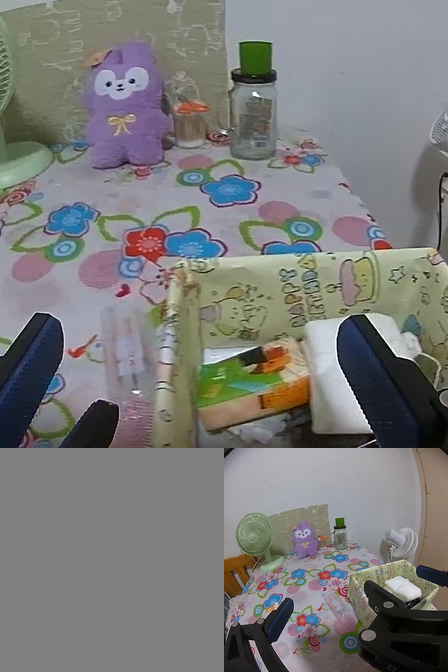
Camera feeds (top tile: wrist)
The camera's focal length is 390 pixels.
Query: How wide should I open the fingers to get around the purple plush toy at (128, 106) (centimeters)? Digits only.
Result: 13
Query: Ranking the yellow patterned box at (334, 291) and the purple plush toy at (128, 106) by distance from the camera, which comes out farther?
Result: purple plush toy
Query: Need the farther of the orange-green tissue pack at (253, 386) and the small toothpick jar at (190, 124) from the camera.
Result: small toothpick jar
